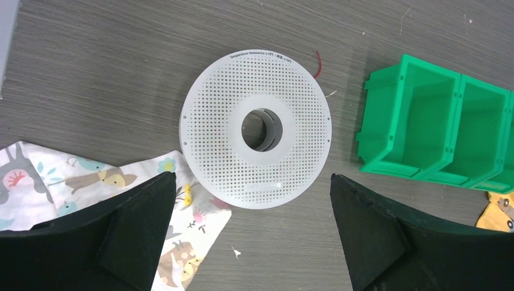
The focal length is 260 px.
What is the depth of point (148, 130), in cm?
34.9
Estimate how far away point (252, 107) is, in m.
0.32
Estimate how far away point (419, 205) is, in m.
0.50
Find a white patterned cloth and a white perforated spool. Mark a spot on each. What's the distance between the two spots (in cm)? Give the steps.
White patterned cloth: at (79, 182), depth ≈ 32.0 cm
White perforated spool: at (218, 121), depth ≈ 30.9 cm
Offset in the image plane ≈ 18.9 cm
Depth offset = 32.0 - 30.9 = 1.1 cm
Total distance = √(offset in the image plane² + depth offset²) = √(18.9² + 1.1²) = 18.9 cm
